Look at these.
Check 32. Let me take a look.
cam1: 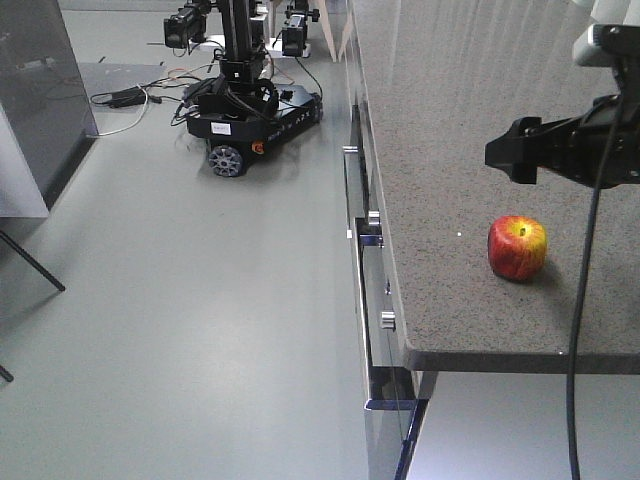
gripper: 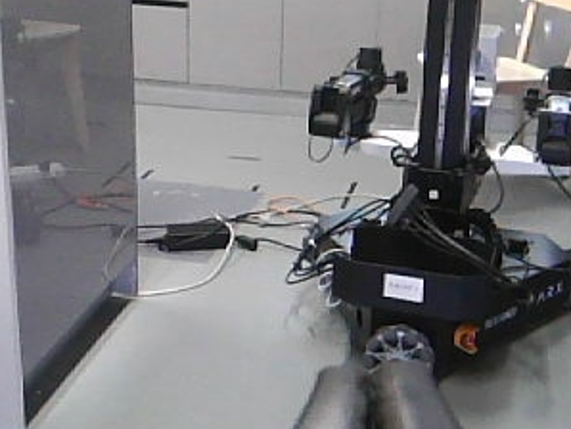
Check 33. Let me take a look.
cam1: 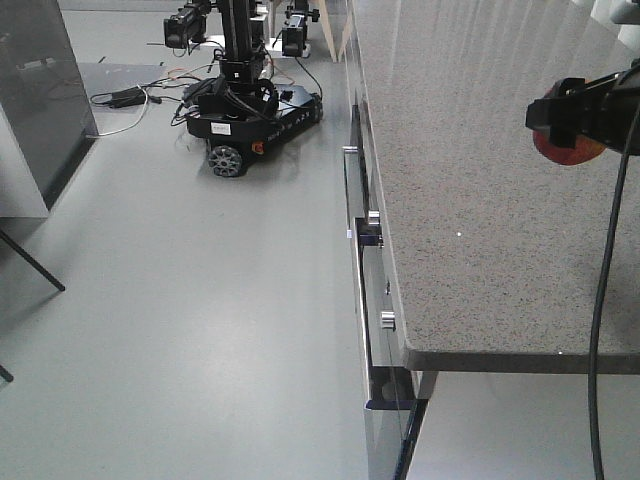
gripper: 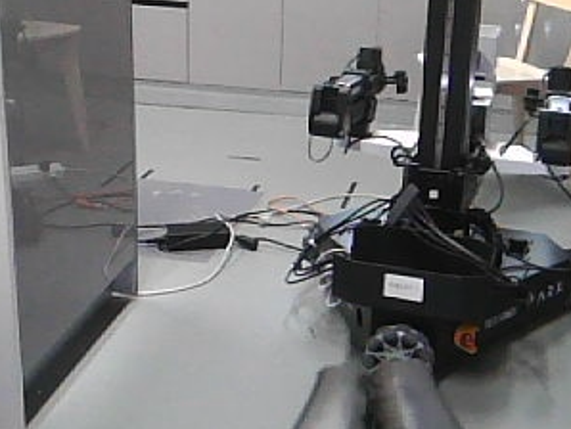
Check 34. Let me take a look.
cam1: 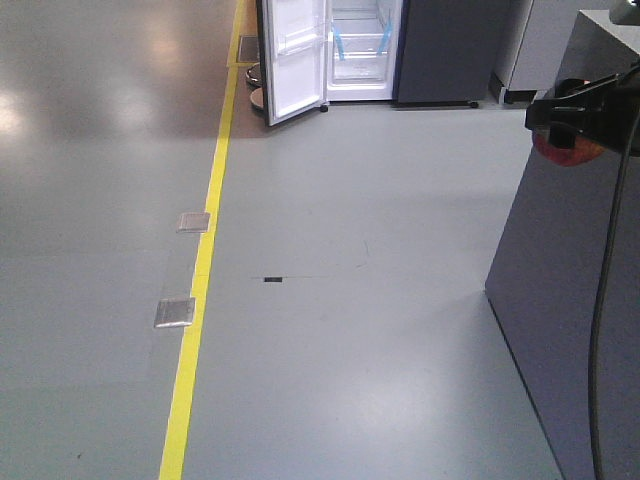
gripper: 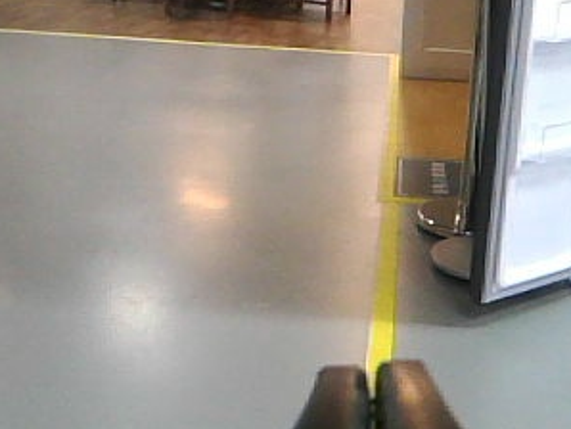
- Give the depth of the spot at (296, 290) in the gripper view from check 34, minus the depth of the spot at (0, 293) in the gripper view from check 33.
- 62 cm
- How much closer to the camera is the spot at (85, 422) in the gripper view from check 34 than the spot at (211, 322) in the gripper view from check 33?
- 44 cm
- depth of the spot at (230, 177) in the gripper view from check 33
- 334 cm
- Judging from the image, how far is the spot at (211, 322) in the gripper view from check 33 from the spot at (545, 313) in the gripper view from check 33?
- 80 cm
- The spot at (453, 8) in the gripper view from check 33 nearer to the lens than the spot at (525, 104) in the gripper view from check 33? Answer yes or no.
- yes
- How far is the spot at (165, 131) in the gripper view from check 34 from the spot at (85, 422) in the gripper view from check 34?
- 199 cm
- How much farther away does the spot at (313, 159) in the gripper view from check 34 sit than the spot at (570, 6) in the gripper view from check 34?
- 134 cm
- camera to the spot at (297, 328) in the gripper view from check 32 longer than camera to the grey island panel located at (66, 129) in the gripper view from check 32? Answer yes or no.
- yes
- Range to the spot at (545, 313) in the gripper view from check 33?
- 225 cm
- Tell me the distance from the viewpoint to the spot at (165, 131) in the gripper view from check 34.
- 367 cm
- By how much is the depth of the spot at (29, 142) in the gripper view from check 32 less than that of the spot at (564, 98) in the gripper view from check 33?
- 41 cm
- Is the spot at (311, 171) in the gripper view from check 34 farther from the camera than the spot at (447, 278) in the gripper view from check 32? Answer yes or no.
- yes
